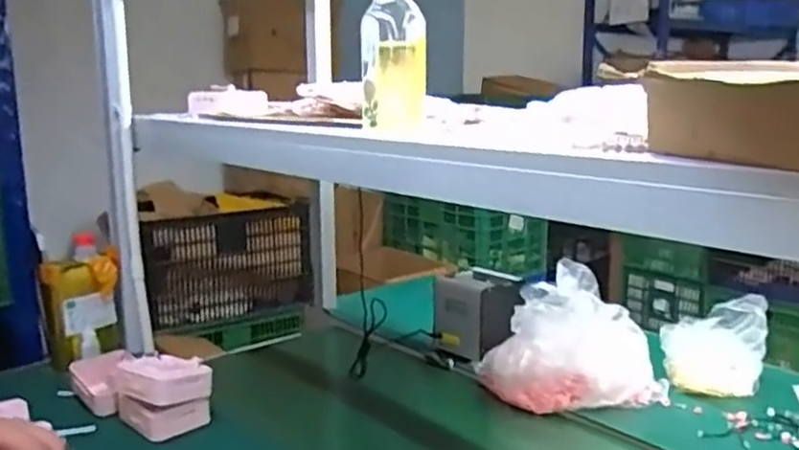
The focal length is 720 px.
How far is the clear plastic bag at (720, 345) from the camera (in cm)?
118.4
